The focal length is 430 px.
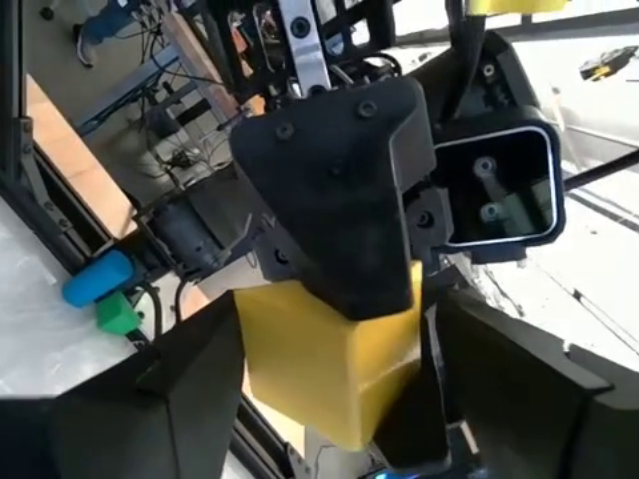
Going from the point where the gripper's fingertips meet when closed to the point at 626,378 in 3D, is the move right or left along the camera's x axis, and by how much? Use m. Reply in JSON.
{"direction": "right", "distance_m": 0.040}

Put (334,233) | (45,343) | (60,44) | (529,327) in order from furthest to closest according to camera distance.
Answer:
(60,44), (45,343), (334,233), (529,327)

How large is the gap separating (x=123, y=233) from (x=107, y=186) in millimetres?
70

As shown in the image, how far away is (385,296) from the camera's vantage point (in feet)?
0.303

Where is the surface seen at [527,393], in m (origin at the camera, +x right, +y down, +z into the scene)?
(0.033, 0.025, 0.071)

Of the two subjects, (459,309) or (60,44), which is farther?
(60,44)

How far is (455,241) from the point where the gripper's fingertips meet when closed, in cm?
8.4

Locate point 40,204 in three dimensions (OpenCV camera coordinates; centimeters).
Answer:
(-25.9, -3.3, 38.6)

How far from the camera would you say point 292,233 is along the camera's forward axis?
0.104m

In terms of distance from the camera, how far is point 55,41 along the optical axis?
2298mm

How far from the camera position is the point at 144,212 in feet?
1.342

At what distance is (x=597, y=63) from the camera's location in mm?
3062

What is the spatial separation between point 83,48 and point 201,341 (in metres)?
3.059

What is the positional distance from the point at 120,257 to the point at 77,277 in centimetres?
4.4

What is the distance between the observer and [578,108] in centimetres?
388.1

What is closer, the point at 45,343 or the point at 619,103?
the point at 45,343

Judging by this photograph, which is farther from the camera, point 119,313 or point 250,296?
point 119,313

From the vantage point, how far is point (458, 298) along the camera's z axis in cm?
9.9

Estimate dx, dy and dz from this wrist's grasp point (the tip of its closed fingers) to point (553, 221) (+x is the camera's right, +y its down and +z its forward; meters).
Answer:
(0.079, -0.025, 0.050)

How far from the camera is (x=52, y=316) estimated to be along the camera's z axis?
0.368 m

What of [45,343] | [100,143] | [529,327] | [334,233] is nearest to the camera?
[529,327]

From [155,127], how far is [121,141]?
32.0 cm

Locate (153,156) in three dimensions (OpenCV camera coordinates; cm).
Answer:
(-97.8, -49.0, 249.8)

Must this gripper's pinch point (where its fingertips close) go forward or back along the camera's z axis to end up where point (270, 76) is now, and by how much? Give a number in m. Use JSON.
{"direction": "forward", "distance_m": 0.032}

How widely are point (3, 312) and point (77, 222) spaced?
0.133 m

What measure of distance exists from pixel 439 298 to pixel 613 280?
4539mm

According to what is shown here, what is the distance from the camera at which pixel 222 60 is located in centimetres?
13.9
